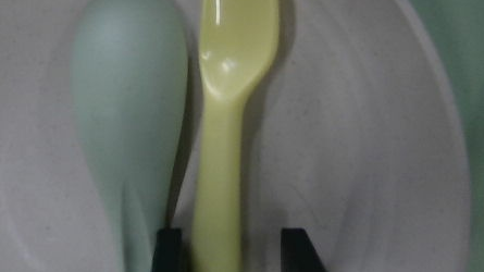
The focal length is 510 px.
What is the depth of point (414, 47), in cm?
12.7
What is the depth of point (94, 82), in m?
0.147
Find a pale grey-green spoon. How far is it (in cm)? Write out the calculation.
Pixel: (128, 89)
Edges: (78, 132), (181, 132)
Size in pixels = 181 - 78 = 103 px
Real size ≈ 3.1 cm
Depth = focal length × real size / size in pixels = 510 × 3.1 / 103 = 15.3 cm
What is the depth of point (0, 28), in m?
0.159
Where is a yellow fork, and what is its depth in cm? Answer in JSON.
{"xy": [230, 34], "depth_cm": 14.8}
